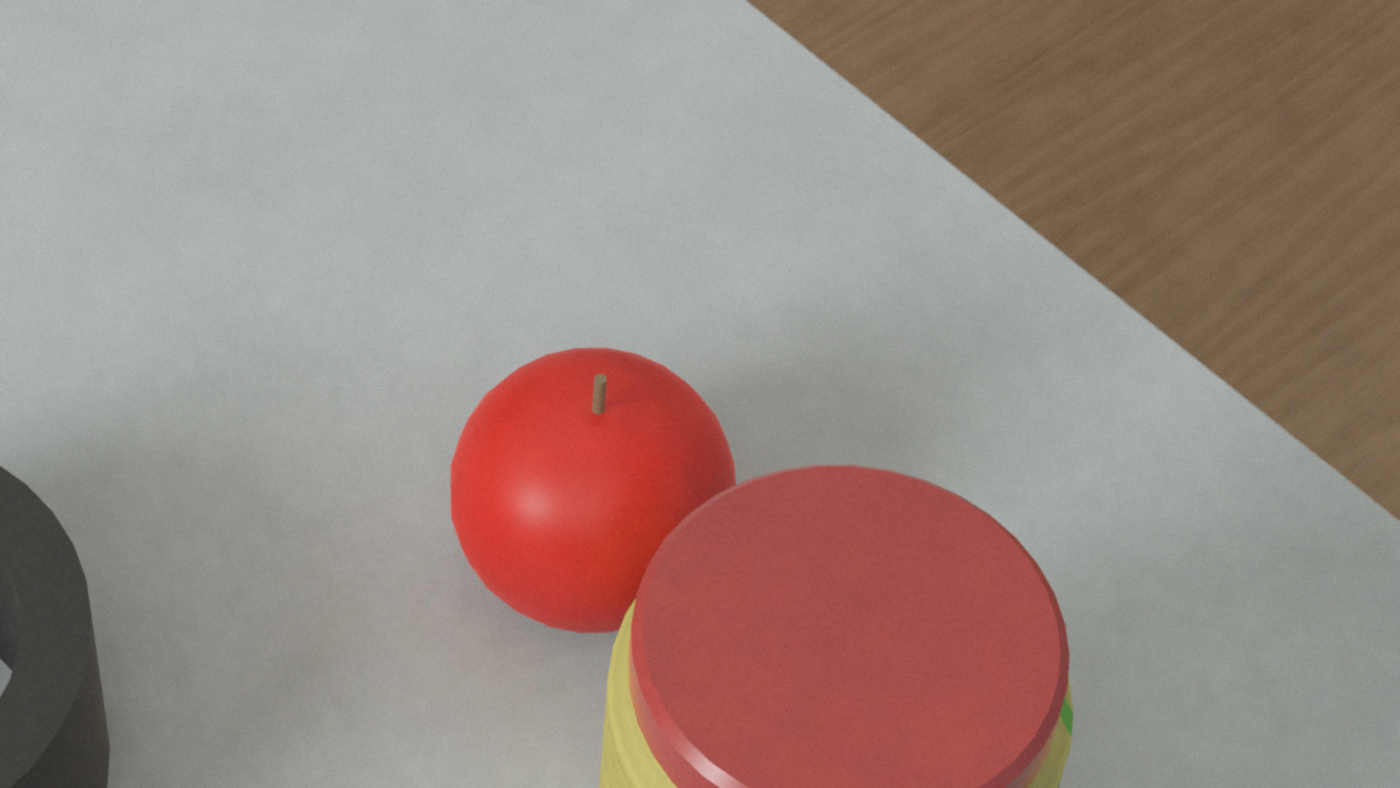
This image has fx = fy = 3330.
Where along the depth axis is the spot at 1315,424, counting from the camera?
=> 1784 millimeters.
Is the spot at 44,599 or the spot at 950,55 the nearer one?
=> The spot at 44,599.
I'm trying to tell which is farther from the camera, the spot at 1045,711 or the spot at 870,302.
=> The spot at 870,302.
From this vantage point, how far off is the spot at 688,388?
=> 694 millimeters.
If I'm looking through this camera, how far away is the spot at 31,626?
=> 645 millimeters.
Distance, the spot at 31,626 to the spot at 44,599?
=> 7 millimeters.
Estimate how far the spot at 688,388 lies from the spot at 870,302 in the physical scene.
=> 90 millimeters.
